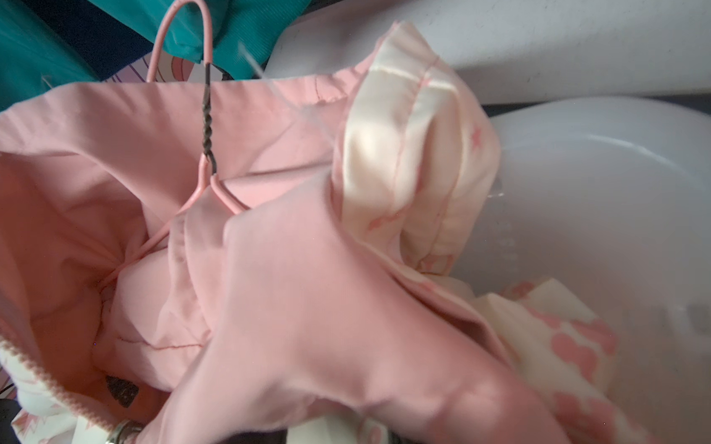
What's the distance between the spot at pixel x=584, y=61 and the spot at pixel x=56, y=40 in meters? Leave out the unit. 0.368
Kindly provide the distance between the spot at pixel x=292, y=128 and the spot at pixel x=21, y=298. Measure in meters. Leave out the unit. 0.146
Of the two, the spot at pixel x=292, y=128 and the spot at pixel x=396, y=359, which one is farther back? spot at pixel x=292, y=128
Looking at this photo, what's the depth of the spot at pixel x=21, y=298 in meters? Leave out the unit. 0.121
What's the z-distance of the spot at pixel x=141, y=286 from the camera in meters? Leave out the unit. 0.141
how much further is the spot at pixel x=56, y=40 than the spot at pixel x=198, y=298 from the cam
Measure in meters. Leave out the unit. 0.073
